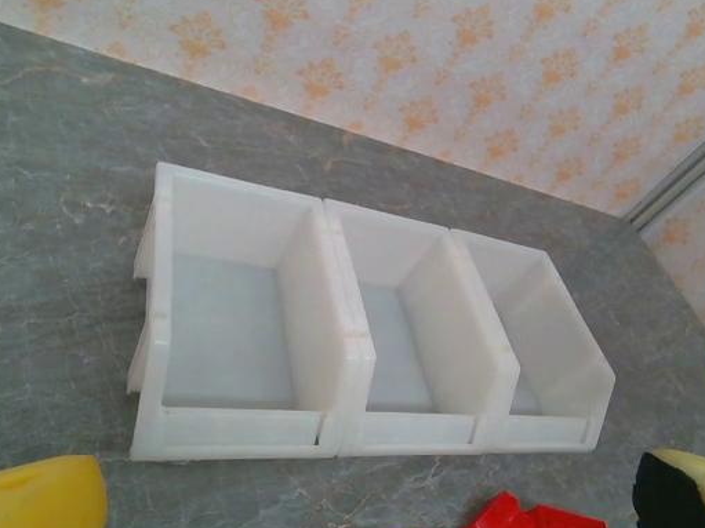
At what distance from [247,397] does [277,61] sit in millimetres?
407

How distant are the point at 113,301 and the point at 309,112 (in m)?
0.371

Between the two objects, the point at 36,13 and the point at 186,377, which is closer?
the point at 186,377

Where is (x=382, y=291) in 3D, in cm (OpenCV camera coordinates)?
(2.7, 2.5, 49.0)

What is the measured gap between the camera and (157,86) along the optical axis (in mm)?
549

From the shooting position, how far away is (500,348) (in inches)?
15.29

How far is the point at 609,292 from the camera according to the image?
0.705 m

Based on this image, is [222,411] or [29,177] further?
[29,177]

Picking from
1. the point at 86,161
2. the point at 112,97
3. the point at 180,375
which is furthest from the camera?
the point at 112,97

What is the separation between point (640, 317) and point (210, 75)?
61.0 centimetres

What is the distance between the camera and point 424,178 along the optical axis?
0.677 metres

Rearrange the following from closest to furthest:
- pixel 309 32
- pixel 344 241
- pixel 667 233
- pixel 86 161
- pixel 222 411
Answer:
1. pixel 222 411
2. pixel 344 241
3. pixel 86 161
4. pixel 309 32
5. pixel 667 233

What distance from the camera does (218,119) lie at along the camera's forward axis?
0.559 metres

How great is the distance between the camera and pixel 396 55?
64.1 cm

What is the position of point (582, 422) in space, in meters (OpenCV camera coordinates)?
(0.188, 0.129, 0.435)

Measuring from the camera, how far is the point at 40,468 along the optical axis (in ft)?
0.278

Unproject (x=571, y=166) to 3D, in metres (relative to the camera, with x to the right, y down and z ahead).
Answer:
(0.340, -0.151, 0.838)

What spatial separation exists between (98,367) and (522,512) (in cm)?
30.3

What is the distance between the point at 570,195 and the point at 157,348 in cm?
77.9

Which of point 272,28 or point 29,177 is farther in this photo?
point 272,28

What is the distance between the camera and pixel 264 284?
1.415 ft

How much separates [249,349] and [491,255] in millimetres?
235

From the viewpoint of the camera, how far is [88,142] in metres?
0.453
